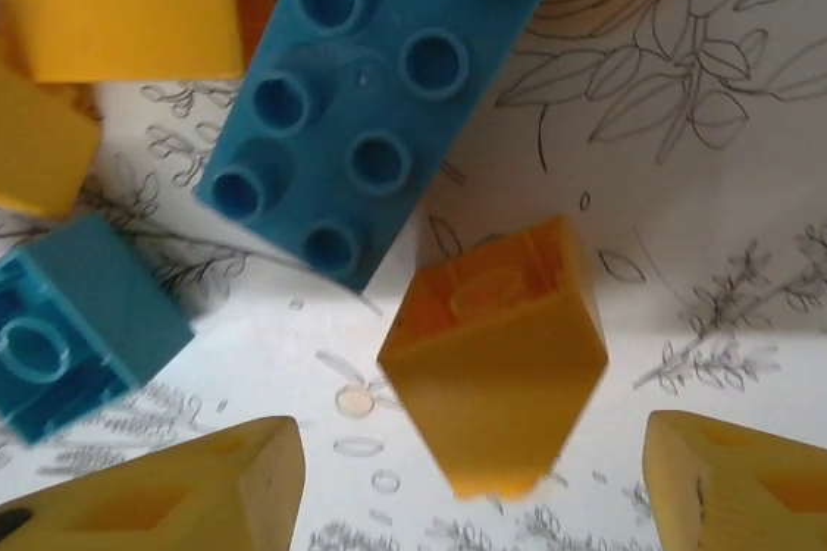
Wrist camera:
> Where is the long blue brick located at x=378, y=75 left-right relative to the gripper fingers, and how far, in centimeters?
left 1.4 centimeters
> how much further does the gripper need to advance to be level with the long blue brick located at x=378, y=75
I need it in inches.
0.5 inches
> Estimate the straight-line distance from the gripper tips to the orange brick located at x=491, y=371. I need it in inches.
0.7 inches
